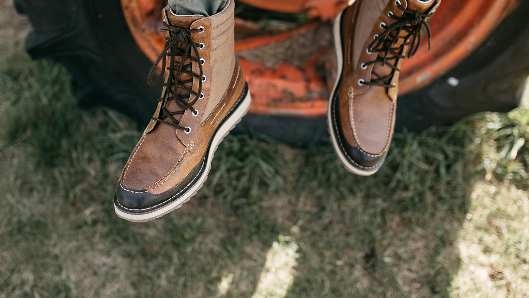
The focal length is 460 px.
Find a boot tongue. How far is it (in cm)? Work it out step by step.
Pixel: (188, 64)
Endpoints: (178, 118), (180, 15)
Size in the image = √((180 - 178)² + (118 - 15)²) = 103 px
Real size ≈ 12.4 cm
Depth = focal length × real size / size in the image = 460 × 12.4 / 103 = 55.4 cm
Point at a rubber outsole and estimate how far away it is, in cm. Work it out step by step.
Pixel: (330, 106)
Endpoints: (335, 18), (348, 170)
Size in the image = √((348 - 335)² + (170 - 18)²) = 153 px
Real size ≈ 22.7 cm
Depth = focal length × real size / size in the image = 460 × 22.7 / 153 = 68.2 cm
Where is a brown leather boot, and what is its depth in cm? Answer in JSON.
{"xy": [185, 116], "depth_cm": 61.3}
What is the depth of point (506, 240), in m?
0.734
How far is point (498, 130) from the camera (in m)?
0.841
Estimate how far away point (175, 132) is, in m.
0.614
